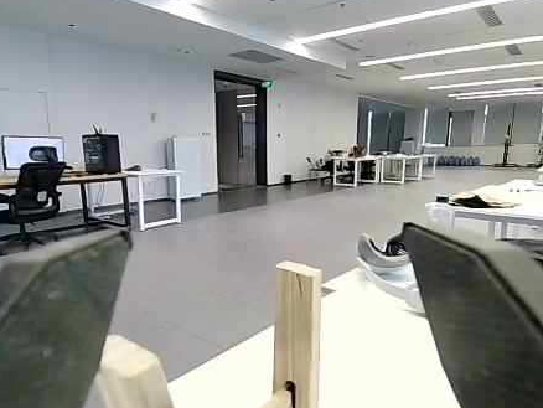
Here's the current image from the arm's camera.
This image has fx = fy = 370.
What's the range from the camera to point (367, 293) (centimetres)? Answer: 79.6 centimetres
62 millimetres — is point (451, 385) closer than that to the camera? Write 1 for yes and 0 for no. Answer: 0
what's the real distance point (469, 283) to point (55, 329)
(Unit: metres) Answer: 0.074 metres
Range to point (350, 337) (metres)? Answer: 0.619 metres
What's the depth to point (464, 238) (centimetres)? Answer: 7.9 centimetres
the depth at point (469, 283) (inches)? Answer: 2.8 inches
